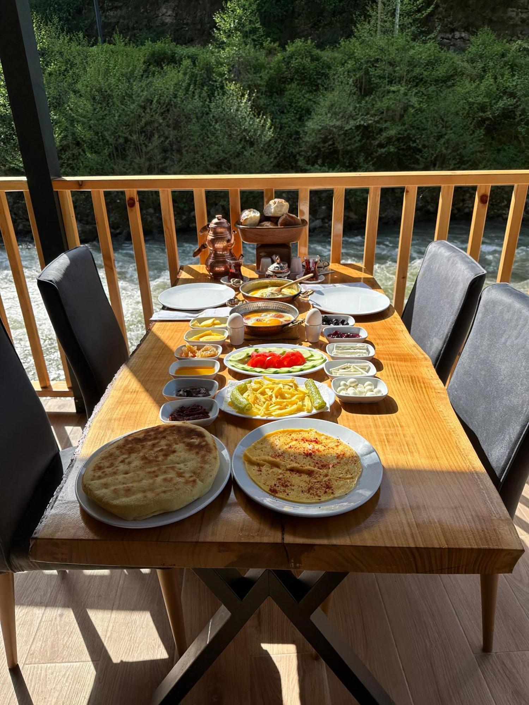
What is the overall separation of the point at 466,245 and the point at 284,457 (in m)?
10.4

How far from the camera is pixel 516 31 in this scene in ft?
42.0

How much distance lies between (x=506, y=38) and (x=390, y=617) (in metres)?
15.3

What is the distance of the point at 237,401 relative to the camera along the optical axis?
4.09ft

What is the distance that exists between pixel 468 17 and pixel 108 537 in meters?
16.0

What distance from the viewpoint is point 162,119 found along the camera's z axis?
12227 millimetres

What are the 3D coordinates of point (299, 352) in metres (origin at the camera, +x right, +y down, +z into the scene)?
(0.11, 0.00, 1.53)

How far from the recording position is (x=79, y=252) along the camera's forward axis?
190cm

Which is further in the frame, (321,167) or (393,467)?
(321,167)

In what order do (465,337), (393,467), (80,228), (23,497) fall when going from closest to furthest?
(393,467), (23,497), (465,337), (80,228)

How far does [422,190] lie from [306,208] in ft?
34.7

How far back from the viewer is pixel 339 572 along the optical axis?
1.05 metres

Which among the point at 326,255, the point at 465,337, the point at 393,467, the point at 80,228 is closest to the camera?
the point at 393,467

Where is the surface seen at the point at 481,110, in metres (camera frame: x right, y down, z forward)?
(5.26, -5.88, 12.34)

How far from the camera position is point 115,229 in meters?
10.7

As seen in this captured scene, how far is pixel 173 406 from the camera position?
4.10ft

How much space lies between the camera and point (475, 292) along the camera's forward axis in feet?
5.60

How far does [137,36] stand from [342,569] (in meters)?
16.1

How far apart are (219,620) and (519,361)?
39.6 inches

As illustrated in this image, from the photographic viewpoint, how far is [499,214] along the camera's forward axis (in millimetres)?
11734

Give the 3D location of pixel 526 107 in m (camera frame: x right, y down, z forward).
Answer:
(6.25, -5.85, 12.16)

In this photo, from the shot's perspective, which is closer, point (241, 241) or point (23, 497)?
point (23, 497)

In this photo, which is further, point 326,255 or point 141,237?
point 326,255
